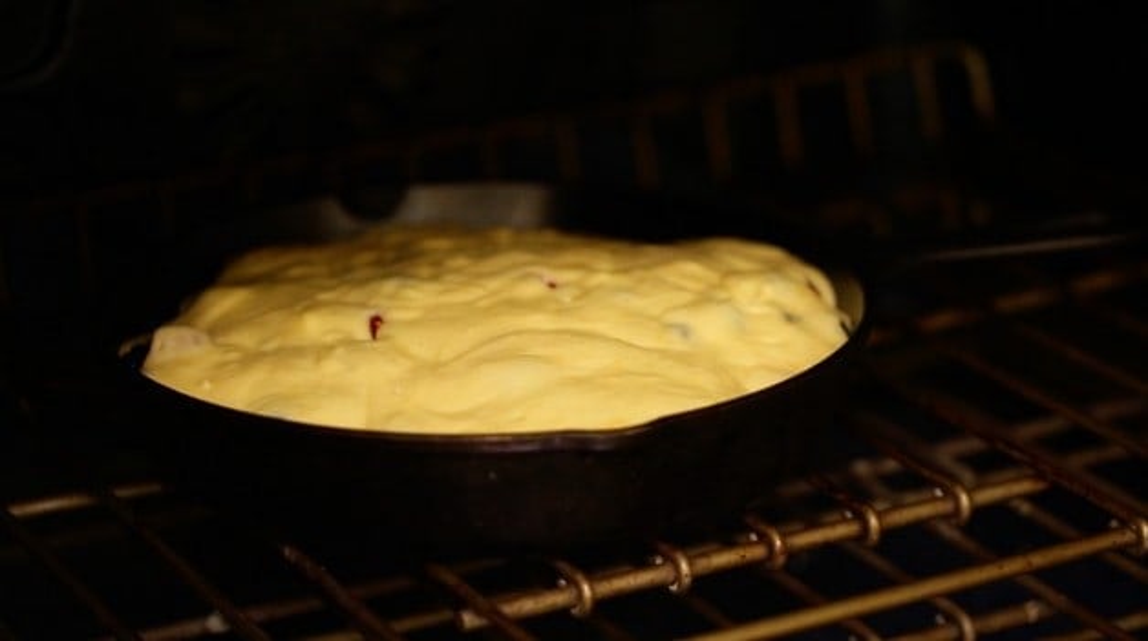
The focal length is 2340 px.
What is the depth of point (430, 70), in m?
1.21
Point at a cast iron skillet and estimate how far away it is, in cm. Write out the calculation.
Pixel: (521, 470)
Edge pixels: (178, 484), (1121, 236)
Size in the image = sqrt((1121 - 178)**2 + (484 - 236)**2) = 975 px
True size ~ 34.3 cm
Distance from the camera = focal length * true size / size in the image = 2340 * 34.3 / 975 = 82.3 cm
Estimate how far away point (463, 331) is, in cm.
90.7
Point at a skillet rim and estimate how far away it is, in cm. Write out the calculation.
Pixel: (529, 442)
Edge pixels: (134, 382), (869, 333)
Size in the image = sqrt((869 - 134)**2 + (382 - 333)**2) = 737 px
True size ~ 24.9 cm
Distance from the camera = focal length * true size / size in the image = 2340 * 24.9 / 737 = 79.1 cm
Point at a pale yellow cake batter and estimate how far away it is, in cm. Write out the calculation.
Pixel: (496, 331)
Edge pixels: (156, 342), (841, 320)
Size in the image = sqrt((841 - 156)**2 + (342 - 320)**2) = 685 px
True size ~ 26.8 cm
Distance from the camera = focal length * true size / size in the image = 2340 * 26.8 / 685 = 91.6 cm
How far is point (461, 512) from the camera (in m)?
0.82
